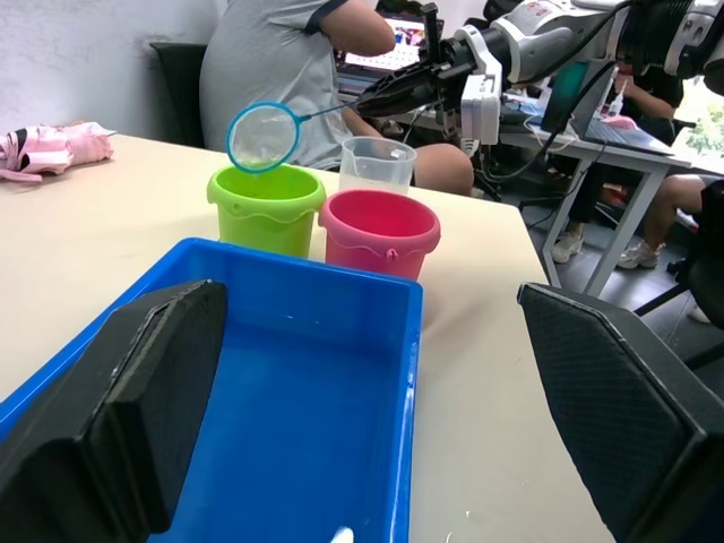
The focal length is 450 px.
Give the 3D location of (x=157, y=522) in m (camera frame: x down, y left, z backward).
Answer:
(0.039, 0.031, -0.068)

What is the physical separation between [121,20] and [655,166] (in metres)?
1.27

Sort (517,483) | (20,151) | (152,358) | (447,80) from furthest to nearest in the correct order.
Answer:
1. (20,151)
2. (447,80)
3. (517,483)
4. (152,358)

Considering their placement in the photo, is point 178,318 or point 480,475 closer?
point 178,318

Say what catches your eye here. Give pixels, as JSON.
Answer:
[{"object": "clear cup", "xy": [377, 165]}]

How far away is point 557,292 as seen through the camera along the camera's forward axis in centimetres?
8.8

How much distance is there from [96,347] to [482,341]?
39.0cm

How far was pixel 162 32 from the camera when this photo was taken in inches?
36.77

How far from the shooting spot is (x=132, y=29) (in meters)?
0.86

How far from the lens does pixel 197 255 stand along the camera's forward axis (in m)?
0.36

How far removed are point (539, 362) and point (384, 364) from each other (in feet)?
0.90

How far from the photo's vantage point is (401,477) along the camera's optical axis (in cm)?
20.1

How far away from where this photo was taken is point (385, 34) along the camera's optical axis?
1.00 m

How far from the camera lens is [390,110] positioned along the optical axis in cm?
42.0

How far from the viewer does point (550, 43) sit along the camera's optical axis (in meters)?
0.40

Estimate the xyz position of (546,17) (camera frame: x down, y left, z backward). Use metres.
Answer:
(-0.228, -0.169, -0.393)

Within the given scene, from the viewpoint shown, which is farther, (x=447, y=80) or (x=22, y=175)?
(x=22, y=175)

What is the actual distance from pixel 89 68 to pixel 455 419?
0.86 meters
